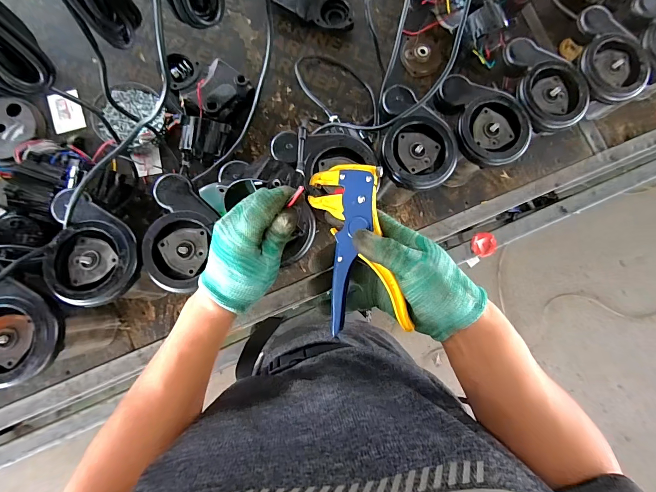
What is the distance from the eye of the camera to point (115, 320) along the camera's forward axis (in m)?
0.599

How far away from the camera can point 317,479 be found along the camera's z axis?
23.1 cm

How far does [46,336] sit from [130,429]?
23.3 centimetres

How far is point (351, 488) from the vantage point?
222 millimetres

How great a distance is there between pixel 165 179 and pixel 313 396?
0.359 meters

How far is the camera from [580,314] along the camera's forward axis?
4.769ft

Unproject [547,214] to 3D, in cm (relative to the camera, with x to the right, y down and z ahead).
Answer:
(46.6, -6.7, 68.5)

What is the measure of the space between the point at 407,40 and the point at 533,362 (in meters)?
0.677

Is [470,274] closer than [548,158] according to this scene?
No

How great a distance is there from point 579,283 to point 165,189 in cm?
170.2

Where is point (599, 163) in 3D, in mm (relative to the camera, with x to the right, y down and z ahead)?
(581, -177, 687)

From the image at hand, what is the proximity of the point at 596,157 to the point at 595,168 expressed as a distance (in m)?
0.025

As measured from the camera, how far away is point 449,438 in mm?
255

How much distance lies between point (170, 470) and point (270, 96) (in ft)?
2.117

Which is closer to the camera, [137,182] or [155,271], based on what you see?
[155,271]

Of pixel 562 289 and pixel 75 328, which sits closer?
pixel 75 328

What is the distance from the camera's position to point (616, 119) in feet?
2.304

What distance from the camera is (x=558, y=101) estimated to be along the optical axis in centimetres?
52.6

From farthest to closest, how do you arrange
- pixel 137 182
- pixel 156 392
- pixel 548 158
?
pixel 548 158 > pixel 137 182 > pixel 156 392

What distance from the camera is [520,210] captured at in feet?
3.024

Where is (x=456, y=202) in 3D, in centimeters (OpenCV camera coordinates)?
(27.1, -9.3, 68.3)

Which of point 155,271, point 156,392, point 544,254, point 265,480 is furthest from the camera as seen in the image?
point 544,254

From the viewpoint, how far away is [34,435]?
0.589 meters
